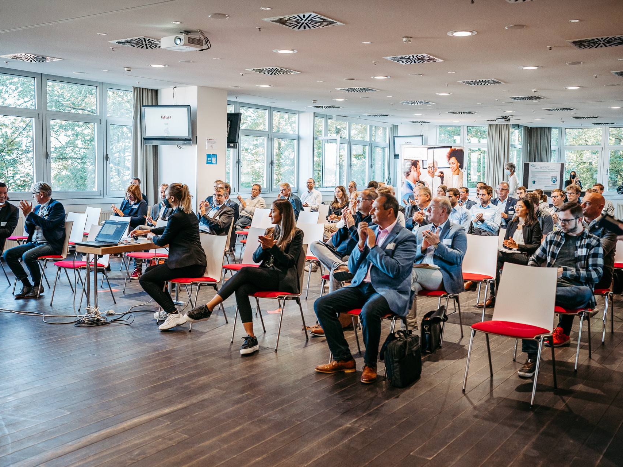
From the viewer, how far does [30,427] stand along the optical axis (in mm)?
3343

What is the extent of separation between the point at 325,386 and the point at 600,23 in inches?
184

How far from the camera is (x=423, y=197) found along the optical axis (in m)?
7.16

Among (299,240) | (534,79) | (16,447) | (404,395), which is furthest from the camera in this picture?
(534,79)

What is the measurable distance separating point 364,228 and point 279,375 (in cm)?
128

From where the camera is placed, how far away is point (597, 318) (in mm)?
6475

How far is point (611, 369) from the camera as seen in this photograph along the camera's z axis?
15.4 feet

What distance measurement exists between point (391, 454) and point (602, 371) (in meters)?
2.39

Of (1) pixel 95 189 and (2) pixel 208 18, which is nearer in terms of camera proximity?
(2) pixel 208 18

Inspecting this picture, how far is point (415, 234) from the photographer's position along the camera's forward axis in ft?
18.1

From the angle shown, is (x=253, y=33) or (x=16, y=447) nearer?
(x=16, y=447)

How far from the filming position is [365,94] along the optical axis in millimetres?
12014

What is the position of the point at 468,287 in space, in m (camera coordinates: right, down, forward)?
(1.77, 0.61, 6.54)

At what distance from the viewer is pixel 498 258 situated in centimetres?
693

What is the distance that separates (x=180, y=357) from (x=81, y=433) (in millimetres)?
1477

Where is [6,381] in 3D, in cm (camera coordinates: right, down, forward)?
(-219, 106, 409)

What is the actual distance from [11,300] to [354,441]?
16.7 ft

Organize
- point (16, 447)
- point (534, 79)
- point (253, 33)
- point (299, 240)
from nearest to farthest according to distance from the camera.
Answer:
point (16, 447)
point (299, 240)
point (253, 33)
point (534, 79)

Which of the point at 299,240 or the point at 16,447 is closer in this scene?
the point at 16,447

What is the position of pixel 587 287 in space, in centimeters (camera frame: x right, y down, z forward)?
(212, 41, 447)

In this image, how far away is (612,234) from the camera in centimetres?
555

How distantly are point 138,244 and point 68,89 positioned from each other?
6522mm

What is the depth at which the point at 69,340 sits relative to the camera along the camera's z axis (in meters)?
5.17
